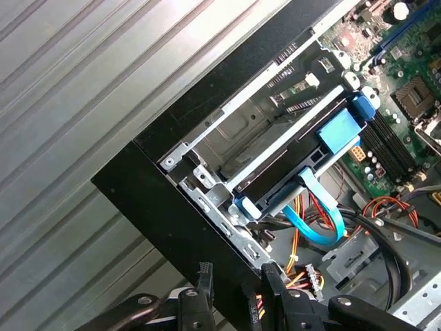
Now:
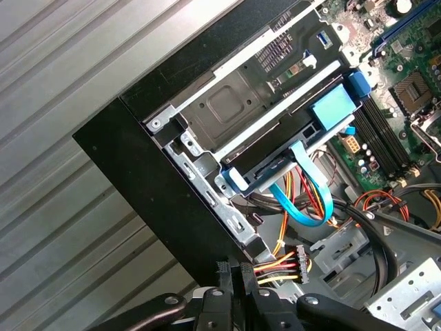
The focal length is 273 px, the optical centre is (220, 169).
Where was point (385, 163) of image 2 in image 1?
[391, 169]
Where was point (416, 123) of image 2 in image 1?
[420, 127]
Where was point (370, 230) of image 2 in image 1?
[380, 239]
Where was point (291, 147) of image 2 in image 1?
[300, 174]
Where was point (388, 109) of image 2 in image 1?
[391, 115]
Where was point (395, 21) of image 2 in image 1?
[394, 27]
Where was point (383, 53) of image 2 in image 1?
[383, 61]
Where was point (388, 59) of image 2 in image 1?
[388, 66]
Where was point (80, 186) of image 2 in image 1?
[94, 210]
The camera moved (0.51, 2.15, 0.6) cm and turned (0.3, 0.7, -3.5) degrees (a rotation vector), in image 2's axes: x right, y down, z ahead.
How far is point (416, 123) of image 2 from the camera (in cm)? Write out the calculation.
Match in image 1: (420, 127)
Lens distortion: small
With the camera's turn undone = (420, 127) rotated by (-0.3, -0.7, 3.5) degrees = (417, 141)
Parallax in y = 141 - 123 = 18 px
Pixels from centre = 141 - 169 = -28 px
Depth = (focal length * move down - pixels from centre * move ahead) / parallax = (273 * 2.15 - (-28) * 0.6) / 18 = (586.95 - (-16.8)) / 18 = 603.75 / 18 = 33.5 cm
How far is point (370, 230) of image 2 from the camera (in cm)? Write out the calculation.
Match in image 1: (380, 239)
Lens distortion: small
With the camera's turn undone = (380, 239) rotated by (-0.3, -0.7, 3.5) degrees = (371, 250)
Parallax in y = 250 - 230 = 20 px
Pixels from centre = 250 - 169 = 81 px
Depth = (focal length * move down - pixels from centre * move ahead) / parallax = (273 * 2.15 - 81 * 0.6) / 20 = (586.95 - 48.6) / 20 = 538.35 / 20 = 26.9 cm
